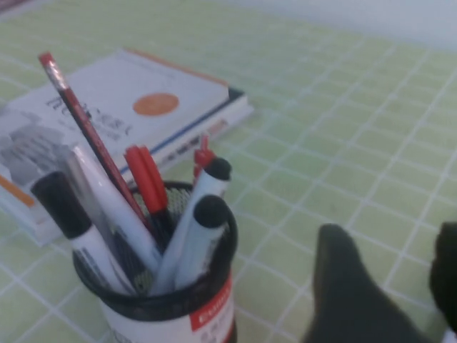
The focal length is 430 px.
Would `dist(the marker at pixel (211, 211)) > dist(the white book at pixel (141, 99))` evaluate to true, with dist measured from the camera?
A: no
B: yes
A

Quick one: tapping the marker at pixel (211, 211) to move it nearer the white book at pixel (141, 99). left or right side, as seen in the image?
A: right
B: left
A

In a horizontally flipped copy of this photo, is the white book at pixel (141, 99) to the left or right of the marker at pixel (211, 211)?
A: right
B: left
A

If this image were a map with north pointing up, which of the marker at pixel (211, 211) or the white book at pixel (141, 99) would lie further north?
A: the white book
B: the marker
A

